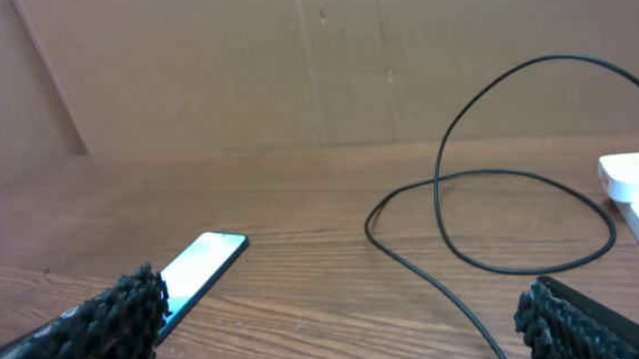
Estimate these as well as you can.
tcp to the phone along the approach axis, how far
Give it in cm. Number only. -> 25.0
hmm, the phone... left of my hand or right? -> left
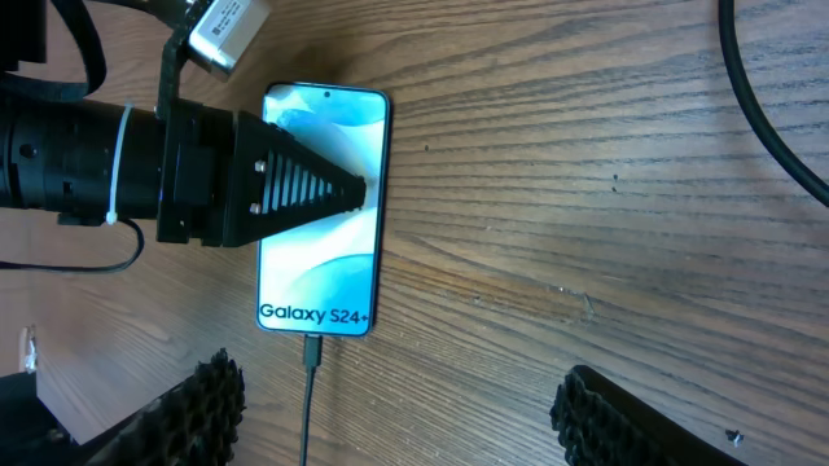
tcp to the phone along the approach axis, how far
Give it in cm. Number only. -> 16.3
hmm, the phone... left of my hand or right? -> left
